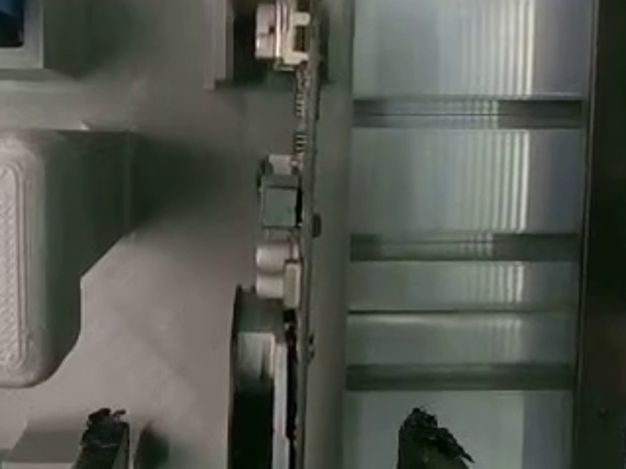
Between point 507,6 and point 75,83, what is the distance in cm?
12.6

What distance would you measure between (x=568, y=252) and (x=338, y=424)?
0.281 ft

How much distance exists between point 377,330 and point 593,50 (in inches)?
3.92

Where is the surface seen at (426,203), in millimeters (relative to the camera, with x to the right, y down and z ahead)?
(33, -9, 233)

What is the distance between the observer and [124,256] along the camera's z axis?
22.0 centimetres

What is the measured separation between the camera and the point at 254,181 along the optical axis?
0.725 ft

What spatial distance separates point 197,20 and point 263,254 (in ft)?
0.293

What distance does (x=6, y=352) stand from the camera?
81mm

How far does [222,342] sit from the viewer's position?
0.743 feet

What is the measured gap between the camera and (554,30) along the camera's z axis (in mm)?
230

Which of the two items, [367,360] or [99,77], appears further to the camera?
[367,360]

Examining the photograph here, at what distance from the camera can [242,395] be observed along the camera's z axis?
153mm

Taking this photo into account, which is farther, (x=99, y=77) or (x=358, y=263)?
(x=358, y=263)

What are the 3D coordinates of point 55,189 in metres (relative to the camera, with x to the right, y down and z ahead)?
(-0.028, -0.005, 0.083)

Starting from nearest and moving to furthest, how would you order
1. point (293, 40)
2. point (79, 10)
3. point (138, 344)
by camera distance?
point (293, 40) → point (79, 10) → point (138, 344)

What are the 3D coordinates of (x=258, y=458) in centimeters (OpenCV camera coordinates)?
(-1.1, 4.4, 15.4)

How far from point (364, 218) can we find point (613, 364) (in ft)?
0.265

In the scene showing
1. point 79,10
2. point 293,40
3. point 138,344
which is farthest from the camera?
point 138,344

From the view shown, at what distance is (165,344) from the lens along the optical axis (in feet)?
0.736

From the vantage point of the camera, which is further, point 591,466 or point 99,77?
point 591,466

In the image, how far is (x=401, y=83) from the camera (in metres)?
0.228

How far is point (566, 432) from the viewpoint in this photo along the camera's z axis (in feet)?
0.792

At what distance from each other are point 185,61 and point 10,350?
14.7 centimetres
